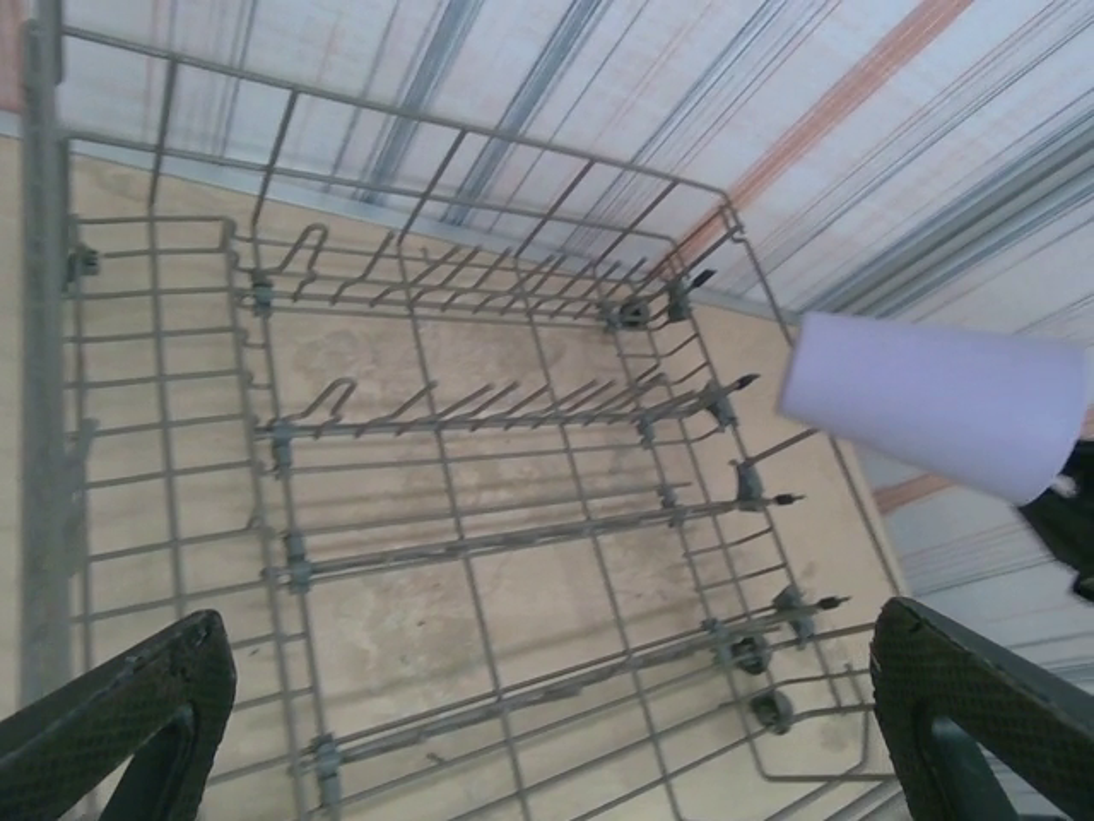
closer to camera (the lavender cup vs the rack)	The lavender cup
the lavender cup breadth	7.2 centimetres
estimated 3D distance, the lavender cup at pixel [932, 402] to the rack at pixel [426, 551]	31.1 centimetres
